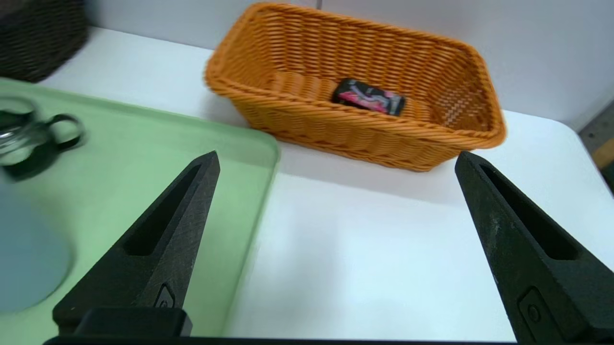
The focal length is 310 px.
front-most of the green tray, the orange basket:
The green tray.
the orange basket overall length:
291 mm.
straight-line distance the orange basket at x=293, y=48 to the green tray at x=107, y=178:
276 mm.
